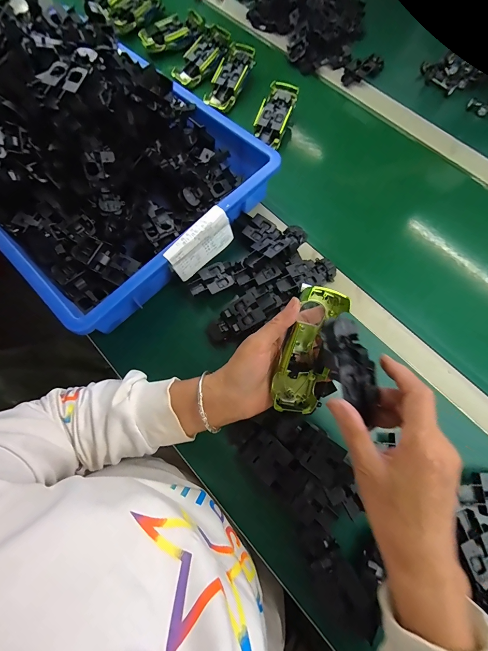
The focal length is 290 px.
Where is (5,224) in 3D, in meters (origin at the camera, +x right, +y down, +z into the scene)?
(-0.328, -0.139, 0.398)

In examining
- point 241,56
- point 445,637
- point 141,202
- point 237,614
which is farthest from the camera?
point 241,56

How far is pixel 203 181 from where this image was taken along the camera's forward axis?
44.3 cm

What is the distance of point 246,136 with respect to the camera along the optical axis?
42.7 centimetres

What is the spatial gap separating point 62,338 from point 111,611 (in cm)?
112.2

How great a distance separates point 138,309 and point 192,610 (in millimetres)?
332

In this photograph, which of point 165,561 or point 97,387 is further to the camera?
point 97,387

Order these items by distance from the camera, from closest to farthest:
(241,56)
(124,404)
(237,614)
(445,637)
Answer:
(445,637) < (237,614) < (124,404) < (241,56)

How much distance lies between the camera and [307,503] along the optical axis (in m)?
0.33

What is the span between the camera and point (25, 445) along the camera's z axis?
247 millimetres

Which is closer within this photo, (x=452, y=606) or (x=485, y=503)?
(x=452, y=606)

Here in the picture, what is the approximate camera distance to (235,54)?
1.849 ft

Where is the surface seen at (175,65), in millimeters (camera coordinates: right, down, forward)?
(-142, -539, 600)

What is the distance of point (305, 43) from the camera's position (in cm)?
57.6

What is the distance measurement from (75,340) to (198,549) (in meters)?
1.10

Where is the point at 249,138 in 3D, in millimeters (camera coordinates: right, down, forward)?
(9, -278, 430)

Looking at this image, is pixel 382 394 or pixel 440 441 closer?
pixel 440 441

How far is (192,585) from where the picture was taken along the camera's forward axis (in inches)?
8.23

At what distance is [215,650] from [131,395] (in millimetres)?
210

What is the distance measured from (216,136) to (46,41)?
249mm

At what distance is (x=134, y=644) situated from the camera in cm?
16.6

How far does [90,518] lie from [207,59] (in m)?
0.77

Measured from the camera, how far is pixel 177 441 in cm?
32.9
